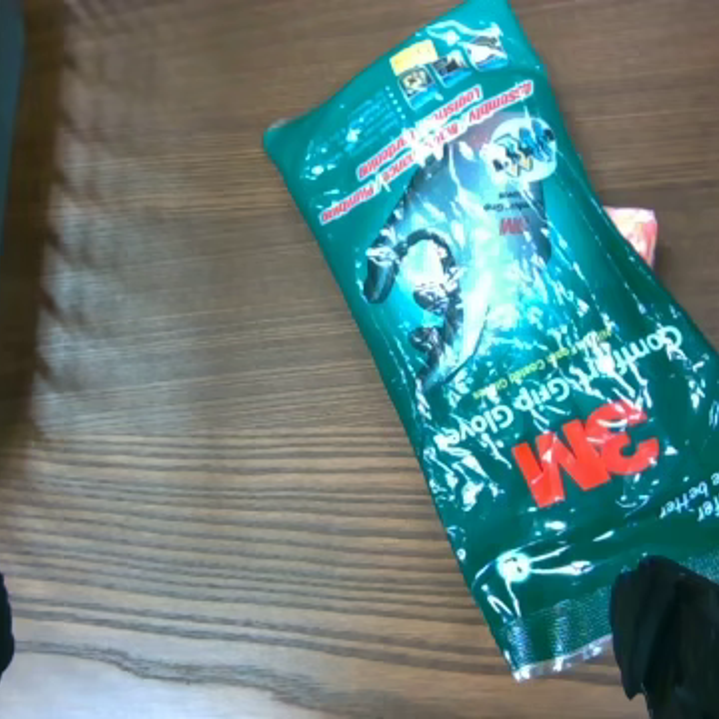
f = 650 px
side offset from the jaws to the green packet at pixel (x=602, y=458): right 11.9 cm
forward reach from the gripper tips to the green packet: 15.6 cm
